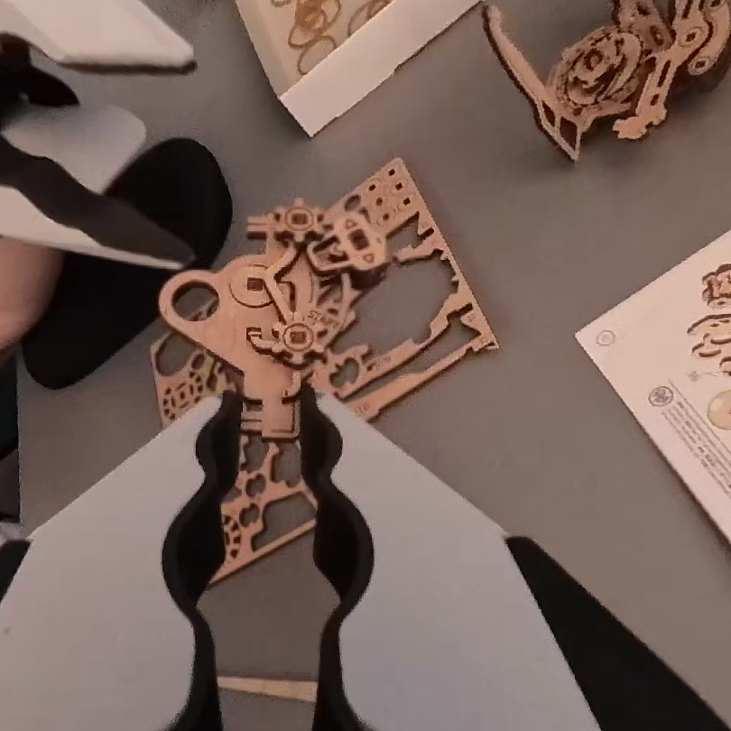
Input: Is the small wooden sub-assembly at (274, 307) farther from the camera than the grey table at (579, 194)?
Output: No.
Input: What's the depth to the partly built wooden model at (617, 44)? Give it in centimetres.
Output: About 33 cm.
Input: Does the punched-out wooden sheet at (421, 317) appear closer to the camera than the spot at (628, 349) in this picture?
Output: No.
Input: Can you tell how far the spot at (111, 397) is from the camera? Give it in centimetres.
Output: About 44 cm.
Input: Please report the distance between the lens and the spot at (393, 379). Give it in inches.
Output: About 13 in.
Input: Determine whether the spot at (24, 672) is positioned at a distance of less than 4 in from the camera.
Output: Yes.
